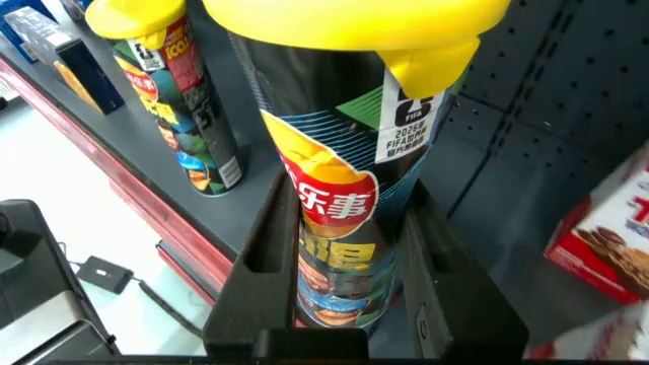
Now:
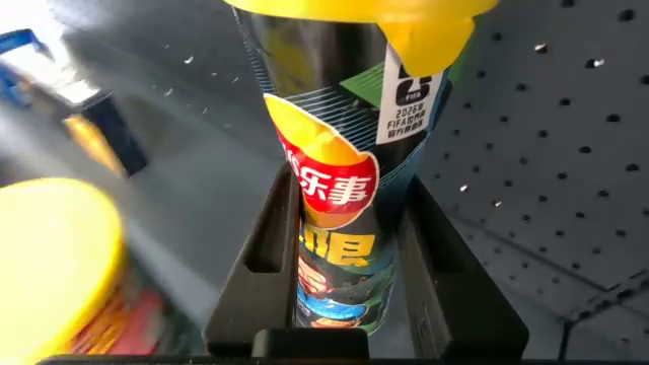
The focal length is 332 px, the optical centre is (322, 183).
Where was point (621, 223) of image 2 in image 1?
[511, 56]
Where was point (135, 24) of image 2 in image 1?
out of view
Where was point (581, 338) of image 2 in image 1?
[502, 166]
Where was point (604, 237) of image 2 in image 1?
[504, 72]
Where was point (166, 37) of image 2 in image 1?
out of view
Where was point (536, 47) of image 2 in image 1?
out of view
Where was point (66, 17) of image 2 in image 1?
out of view
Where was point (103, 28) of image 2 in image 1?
out of view
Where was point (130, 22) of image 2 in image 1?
out of view
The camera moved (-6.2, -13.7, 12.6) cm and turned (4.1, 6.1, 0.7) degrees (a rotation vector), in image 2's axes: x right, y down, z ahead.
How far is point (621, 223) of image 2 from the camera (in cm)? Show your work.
Match in image 1: (511, 56)
Lens distortion: small
Corrected for the turn = (511, 56) rotated by (-4.1, -6.1, -0.7) degrees = (462, 86)
Shift in x = 462 - 621 = -159 px
Pixels from centre = 462 - 322 = 140 px
Depth = (focal length × move right - pixels from centre × move ahead) / shift = (332 × (-6.2) - 140 × 12.6) / (-159) = (-2058.4 - 1764) / (-159) = -3822.4 / (-159) = 24.0 cm
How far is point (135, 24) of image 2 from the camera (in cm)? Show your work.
Match in image 1: out of view, so can't triangulate
Depth by eye ≈ 41.3 cm
